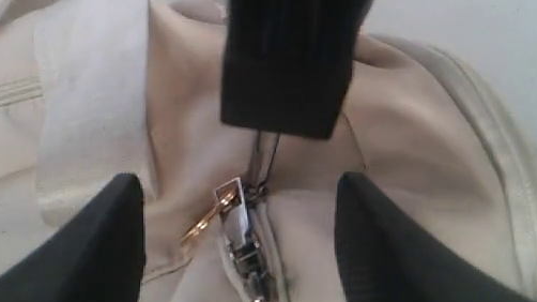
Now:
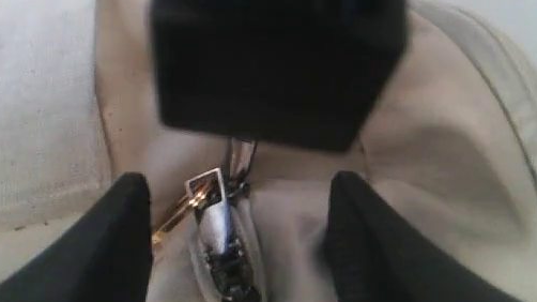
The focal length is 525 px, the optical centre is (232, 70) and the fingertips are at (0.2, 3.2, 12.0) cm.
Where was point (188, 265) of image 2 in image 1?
[216, 256]
